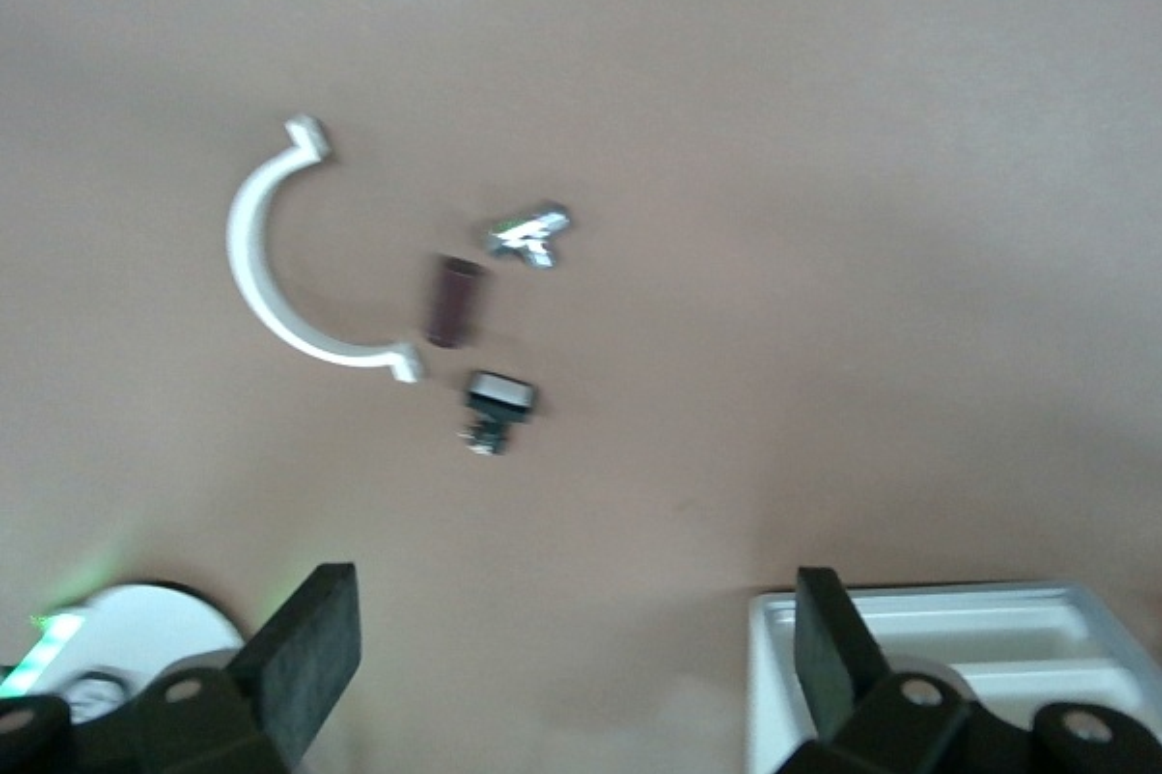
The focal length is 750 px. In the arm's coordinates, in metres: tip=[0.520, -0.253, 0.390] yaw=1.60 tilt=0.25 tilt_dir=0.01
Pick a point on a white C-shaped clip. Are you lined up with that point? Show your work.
White C-shaped clip: pixel (311, 149)
Where the gripper would land: (610, 229)
Gap right in the image: about -0.202 m
Gap up in the image: about 0.062 m
Image right, in the arm's axes = (cos(yaw), sin(yaw)) = (cos(1.60), sin(1.60)) = (-0.029, 1.000)
Image up, in the arm's axes = (-sin(yaw), cos(yaw)) = (-1.000, -0.029)
Move = gap right * image right + gap up * image up = -0.202 * (-0.029, 1.000) + 0.062 * (-1.000, -0.029) = (-0.056, -0.204) m
New position = tip + move = (0.520, -0.253) + (-0.056, -0.204) = (0.464, -0.457) m
Distance to move = sqrt((-0.056)^2 + (-0.204)^2) = 0.212 m
Lined up (within 0.02 m)? 0.212 >= 0.02, so no
